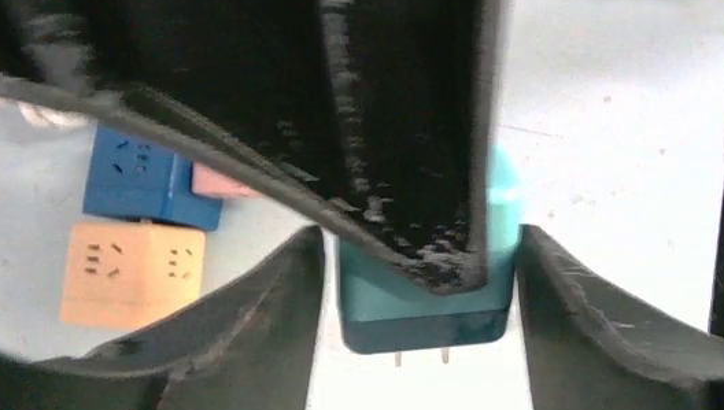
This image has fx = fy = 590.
Of the surface at 351,100 and the orange socket cube at 130,273, the one with the larger depth is the orange socket cube at 130,273.
Seen from the camera, the teal plug at 421,318 lies at a depth of 13.7 cm.
Measured from the camera, the blue socket cube at 133,174 is 35.4 cm away.
